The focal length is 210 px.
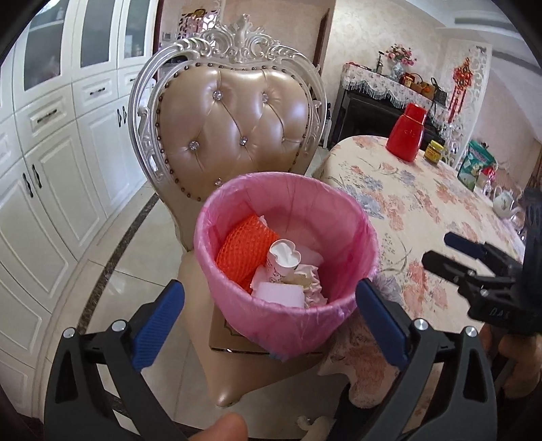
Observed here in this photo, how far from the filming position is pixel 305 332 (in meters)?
0.189

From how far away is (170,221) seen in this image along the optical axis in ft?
4.242

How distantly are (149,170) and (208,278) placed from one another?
346 mm

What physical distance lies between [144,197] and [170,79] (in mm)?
1330

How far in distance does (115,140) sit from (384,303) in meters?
1.532

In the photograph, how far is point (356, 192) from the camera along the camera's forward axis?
0.421 meters

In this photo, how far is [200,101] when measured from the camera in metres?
0.391

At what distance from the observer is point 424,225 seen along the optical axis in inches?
14.98

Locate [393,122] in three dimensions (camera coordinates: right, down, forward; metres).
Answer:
(1.497, -1.215, 1.990)

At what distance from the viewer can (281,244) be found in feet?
1.078

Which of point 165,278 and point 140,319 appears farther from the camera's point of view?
point 165,278

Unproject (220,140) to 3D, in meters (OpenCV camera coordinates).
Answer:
(-0.116, -0.195, 0.459)

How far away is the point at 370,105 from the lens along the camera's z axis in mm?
1910

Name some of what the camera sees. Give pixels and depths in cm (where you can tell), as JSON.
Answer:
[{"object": "brown cardboard box", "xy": [234, 343], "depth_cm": 34.0}, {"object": "orange foam fruit net", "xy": [241, 251]}, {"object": "pink plastic bag", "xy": [237, 305], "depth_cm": 19.2}]

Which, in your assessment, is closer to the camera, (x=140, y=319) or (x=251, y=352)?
(x=140, y=319)

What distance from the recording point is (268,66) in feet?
1.478

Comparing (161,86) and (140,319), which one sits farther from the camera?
(161,86)

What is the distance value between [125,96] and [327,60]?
2.340m
